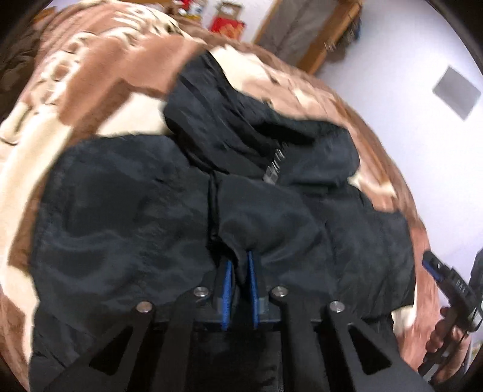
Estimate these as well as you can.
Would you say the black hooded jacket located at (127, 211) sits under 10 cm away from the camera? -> nope
